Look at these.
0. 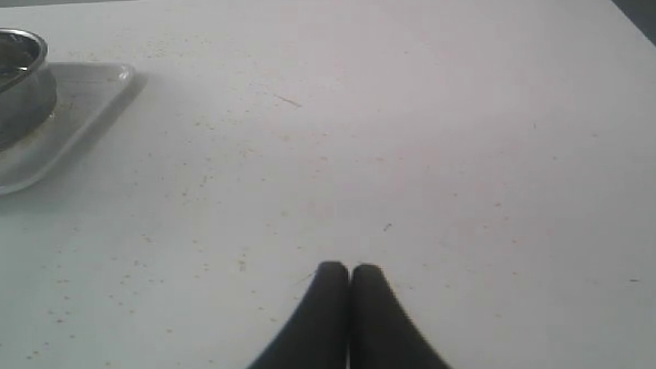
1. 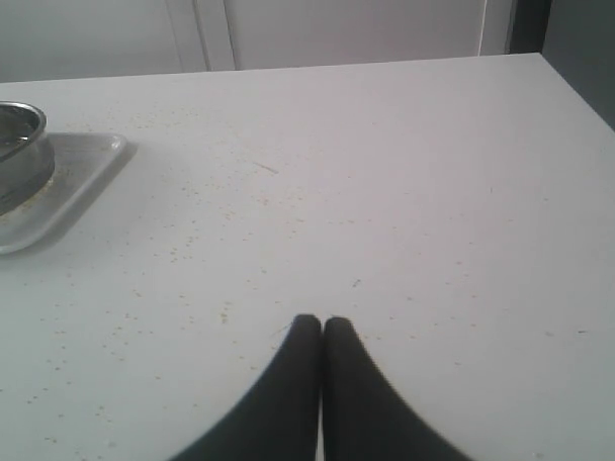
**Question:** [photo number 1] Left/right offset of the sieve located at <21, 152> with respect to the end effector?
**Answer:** 25.5 cm left, approximately.

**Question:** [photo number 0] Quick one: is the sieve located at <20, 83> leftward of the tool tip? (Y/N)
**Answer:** Y.

